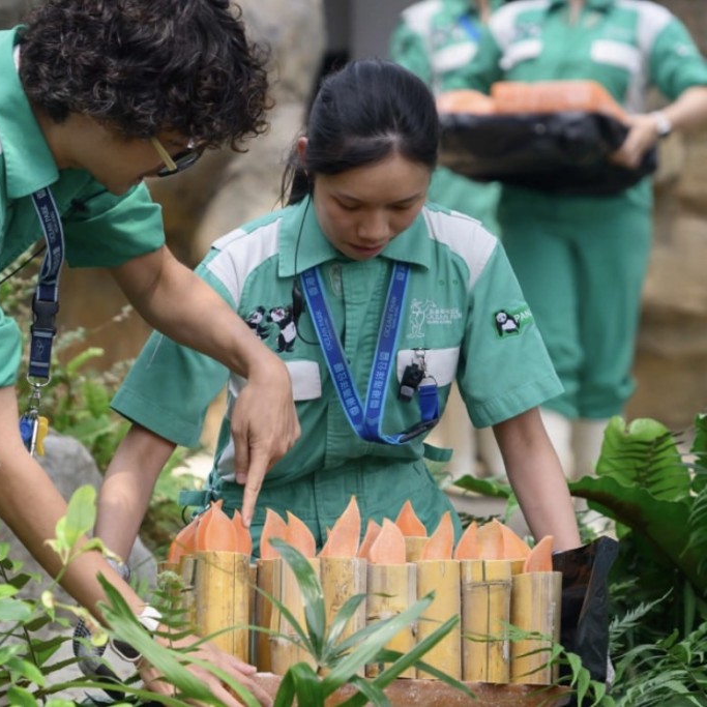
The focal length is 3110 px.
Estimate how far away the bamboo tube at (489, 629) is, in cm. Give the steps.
Endpoints: (485, 559), (485, 683)
Actual size ≈ 19.0 cm
Apparent size = 683 − 559 = 124 px
Depth = focal length × actual size ÷ apparent size = 3110 × 19.0 ÷ 124 = 476.5 cm
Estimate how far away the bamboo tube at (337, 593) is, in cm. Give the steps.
Endpoints: (340, 557), (340, 641)
Actual size ≈ 12.4 cm
Apparent size = 641 − 557 = 84 px
Depth = focal length × actual size ÷ apparent size = 3110 × 12.4 ÷ 84 = 459.1 cm
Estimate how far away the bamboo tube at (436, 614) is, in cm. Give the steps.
Endpoints: (441, 559), (441, 671)
Actual size ≈ 17.0 cm
Apparent size = 671 − 559 = 112 px
Depth = focal length × actual size ÷ apparent size = 3110 × 17.0 ÷ 112 = 472.1 cm
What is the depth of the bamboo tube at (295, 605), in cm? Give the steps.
Endpoints: (282, 558), (281, 675)
Actual size ≈ 17.7 cm
Apparent size = √((282 − 281)² + (675 − 558)²) = 117 px
Depth = focal length × actual size ÷ apparent size = 3110 × 17.7 ÷ 117 = 470.5 cm
